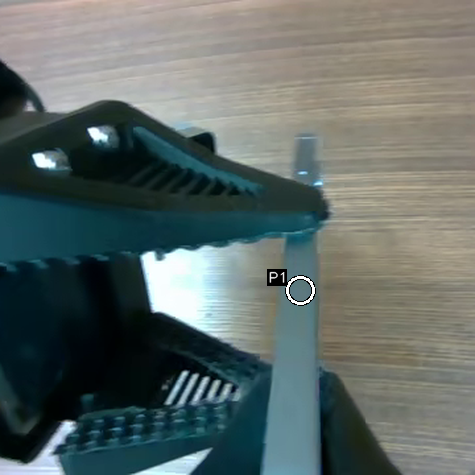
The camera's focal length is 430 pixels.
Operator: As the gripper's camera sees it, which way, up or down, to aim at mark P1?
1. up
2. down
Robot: 1
